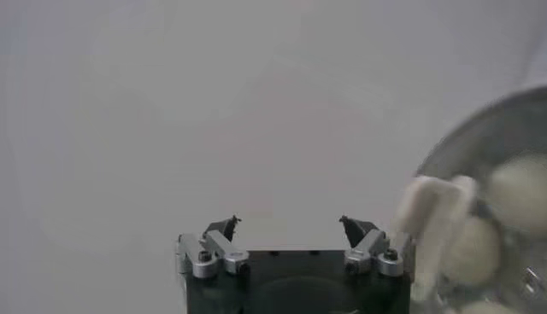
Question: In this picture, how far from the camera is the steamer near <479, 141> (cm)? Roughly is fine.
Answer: 29 cm.

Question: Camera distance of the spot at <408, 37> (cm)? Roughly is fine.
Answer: 54 cm.

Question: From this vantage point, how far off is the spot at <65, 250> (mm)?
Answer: 554 mm.

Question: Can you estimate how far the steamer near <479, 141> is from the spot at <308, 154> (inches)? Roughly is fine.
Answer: 12 in.

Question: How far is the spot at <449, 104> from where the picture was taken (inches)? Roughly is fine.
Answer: 21 in.

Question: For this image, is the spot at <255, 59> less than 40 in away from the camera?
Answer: Yes.

